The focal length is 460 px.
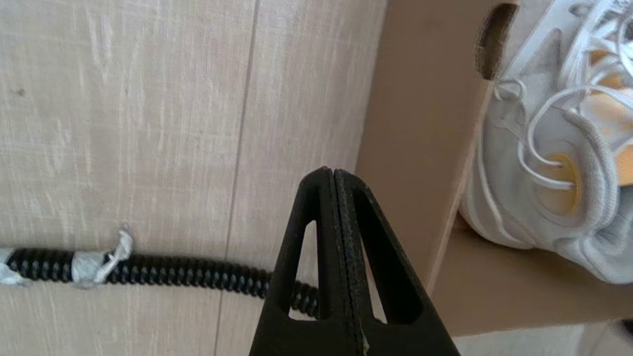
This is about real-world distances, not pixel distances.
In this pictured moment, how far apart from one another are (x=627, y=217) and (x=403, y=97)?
0.14 meters

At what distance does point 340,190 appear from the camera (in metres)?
0.11

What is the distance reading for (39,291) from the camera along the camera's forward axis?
303 millimetres

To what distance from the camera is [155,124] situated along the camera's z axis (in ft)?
0.92

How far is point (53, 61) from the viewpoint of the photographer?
9.97 inches

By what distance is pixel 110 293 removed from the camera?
0.32m

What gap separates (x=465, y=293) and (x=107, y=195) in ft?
0.78

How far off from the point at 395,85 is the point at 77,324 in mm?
279

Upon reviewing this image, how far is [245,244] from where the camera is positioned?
33.0 centimetres

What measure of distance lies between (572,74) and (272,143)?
0.577ft

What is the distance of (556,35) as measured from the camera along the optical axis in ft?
0.81

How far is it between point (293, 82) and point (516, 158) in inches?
5.59

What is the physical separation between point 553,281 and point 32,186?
1.132ft

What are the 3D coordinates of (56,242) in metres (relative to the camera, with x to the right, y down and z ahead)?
(-0.175, 0.043, 0.293)

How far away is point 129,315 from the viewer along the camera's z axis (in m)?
0.33

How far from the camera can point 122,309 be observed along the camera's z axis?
1.068ft

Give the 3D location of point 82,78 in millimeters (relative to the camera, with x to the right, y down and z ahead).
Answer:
(-136, -58, 261)

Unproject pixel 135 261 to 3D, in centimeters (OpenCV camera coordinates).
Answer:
(-12.3, 5.6, 29.9)
